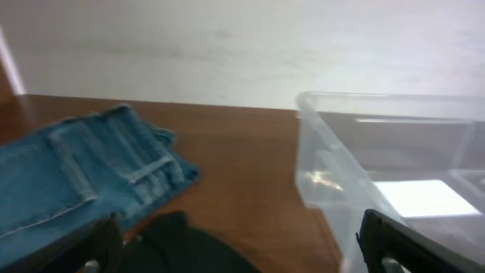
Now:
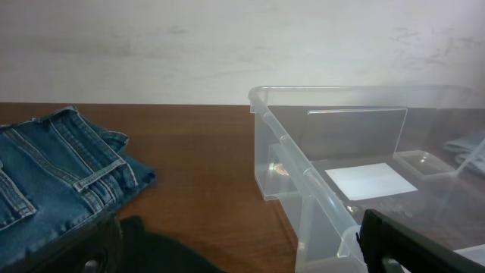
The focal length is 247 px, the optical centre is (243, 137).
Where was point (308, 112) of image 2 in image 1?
[357, 120]
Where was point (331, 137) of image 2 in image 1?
[380, 148]
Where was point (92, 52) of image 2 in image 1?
[147, 54]
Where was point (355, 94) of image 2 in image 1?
[411, 103]
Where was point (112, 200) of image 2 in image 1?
[160, 194]
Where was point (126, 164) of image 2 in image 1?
[173, 161]
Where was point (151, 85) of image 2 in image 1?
[197, 86]
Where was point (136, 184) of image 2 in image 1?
[182, 181]
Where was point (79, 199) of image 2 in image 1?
[132, 190]
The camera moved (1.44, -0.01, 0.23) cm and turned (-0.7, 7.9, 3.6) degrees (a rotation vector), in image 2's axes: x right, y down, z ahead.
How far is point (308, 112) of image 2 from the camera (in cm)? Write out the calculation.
Match in image 1: (357, 120)
Lens distortion: small
With the camera's turn undone = (357, 120) rotated by (0.7, -7.9, -3.6) degrees = (317, 112)
Disparity in x = 317 - 308 = 9 px, too small to triangulate
Depth ≈ 38.1 cm
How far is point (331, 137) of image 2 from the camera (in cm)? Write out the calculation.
Match in image 1: (380, 148)
Lens distortion: small
With the camera's turn undone = (380, 148) rotated by (0.7, -7.9, -3.6) degrees = (339, 137)
Disparity in x = 339 - 331 = 8 px, too small to triangulate
Depth ≈ 41.4 cm
